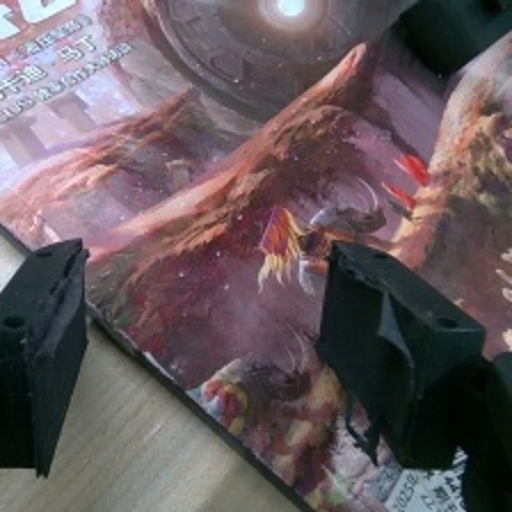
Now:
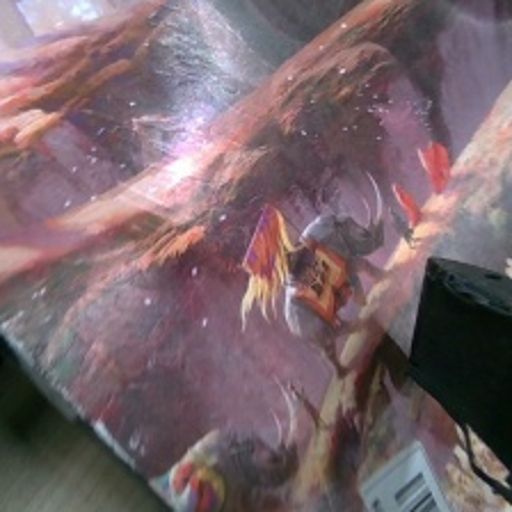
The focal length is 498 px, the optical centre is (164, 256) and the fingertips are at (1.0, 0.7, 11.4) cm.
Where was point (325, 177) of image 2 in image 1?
[377, 76]
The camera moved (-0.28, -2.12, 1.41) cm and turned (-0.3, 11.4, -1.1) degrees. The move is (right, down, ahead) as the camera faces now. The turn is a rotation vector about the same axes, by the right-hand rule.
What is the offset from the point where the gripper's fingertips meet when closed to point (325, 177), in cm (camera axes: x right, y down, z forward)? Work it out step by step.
Same point in image 1: (377, 76)
Lens distortion: small
Without the rotation = (377, 76) rotated by (0.3, -11.4, 1.1) degrees = (271, 87)
Parallax in y = 87 − 177 = -90 px
Pixels from centre = 87 − 256 = -169 px
Depth = (focal length × move down − pixels from centre × move ahead) / parallax = (498 × (-2.12) − (-169) × 1.41) / (-90) = (-1055.76 − (-238.29)) / (-90) = -817.47 / (-90) = 9.1 cm
Right of the camera = (x − centre x) × depth / focal length = (325 − 164) × 9.1 / 498 = 2.9 cm
Down from the camera = (y − centre y) × depth / focal length = (177 − 256) × 9.1 / 498 = -1.4 cm
From the fingertips = (right, down, depth) − fingertips = (2.9, -1.4, 9.1) − (1.0, 0.7, 11.4) = (1.9, -2.1, -2.3) cm
Between the fingers? no
